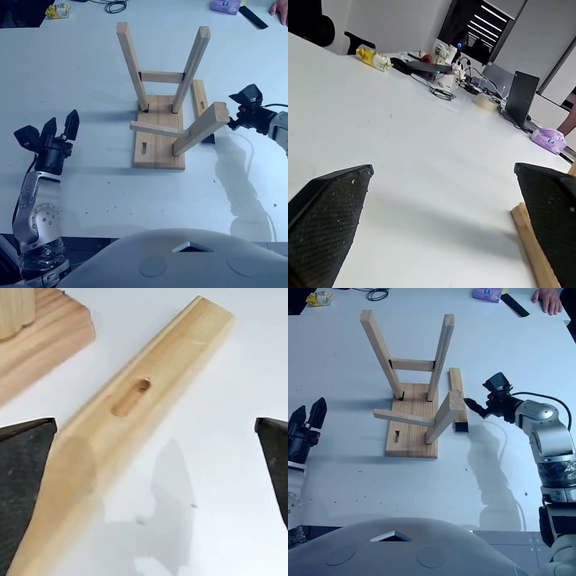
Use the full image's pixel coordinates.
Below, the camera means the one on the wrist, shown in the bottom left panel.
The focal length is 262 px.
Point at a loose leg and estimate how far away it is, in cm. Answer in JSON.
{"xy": [188, 343], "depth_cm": 18.5}
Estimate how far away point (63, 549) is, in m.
0.122
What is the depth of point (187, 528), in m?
0.136
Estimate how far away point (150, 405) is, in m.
0.155
